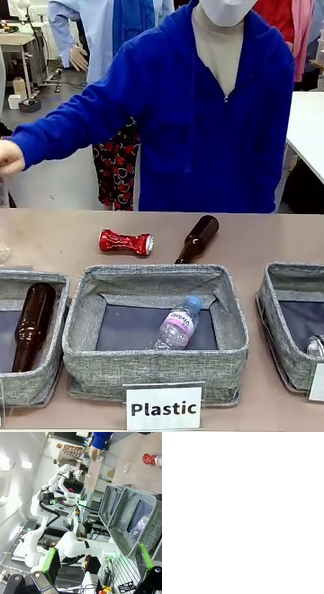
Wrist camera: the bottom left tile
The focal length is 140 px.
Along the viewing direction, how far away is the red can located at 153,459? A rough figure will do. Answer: 51 centimeters.
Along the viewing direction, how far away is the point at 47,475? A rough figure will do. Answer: 503 centimeters.
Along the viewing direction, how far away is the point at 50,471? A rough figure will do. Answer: 501 centimeters.
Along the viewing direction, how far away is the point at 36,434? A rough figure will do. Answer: 421 centimeters.
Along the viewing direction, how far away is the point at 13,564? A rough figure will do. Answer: 330 centimeters.
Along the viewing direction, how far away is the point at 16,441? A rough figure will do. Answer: 303 centimeters.
